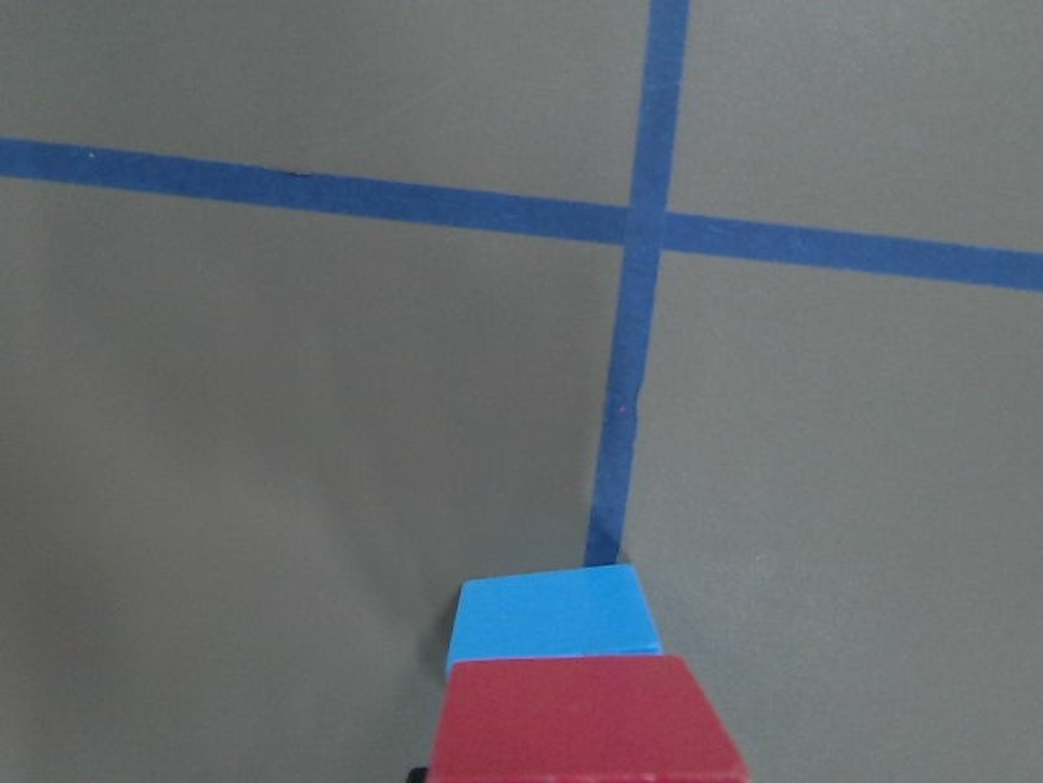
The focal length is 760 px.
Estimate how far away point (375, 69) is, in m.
0.195
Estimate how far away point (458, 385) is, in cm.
20.8
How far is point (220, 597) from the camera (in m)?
0.217
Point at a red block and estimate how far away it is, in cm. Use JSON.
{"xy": [613, 718], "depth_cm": 13.7}
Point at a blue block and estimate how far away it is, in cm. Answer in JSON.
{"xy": [538, 627], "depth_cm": 18.2}
